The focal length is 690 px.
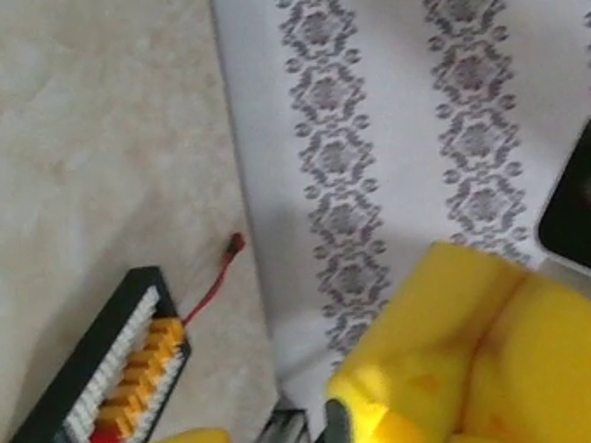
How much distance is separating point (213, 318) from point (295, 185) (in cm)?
18.4

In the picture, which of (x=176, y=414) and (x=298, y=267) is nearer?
(x=176, y=414)

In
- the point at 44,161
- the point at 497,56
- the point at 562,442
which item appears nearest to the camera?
the point at 562,442

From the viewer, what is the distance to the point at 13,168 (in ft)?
1.062

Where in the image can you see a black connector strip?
(101,375)

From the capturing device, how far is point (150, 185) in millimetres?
445

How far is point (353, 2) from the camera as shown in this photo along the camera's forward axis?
609 millimetres

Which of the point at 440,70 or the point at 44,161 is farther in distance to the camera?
the point at 440,70

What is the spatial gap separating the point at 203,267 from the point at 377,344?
0.418 meters

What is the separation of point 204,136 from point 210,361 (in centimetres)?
17.0

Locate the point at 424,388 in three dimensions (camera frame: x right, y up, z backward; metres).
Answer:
(0.017, -0.022, -0.088)

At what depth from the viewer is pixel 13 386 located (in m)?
0.310

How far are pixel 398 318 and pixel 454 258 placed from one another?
0.46 inches

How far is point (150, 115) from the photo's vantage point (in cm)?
45.4

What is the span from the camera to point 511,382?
8.3cm

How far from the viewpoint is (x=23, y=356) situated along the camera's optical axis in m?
0.319

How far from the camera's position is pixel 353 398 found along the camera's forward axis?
10.3 centimetres

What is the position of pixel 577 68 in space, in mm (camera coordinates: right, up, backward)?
(242, 131, -569)
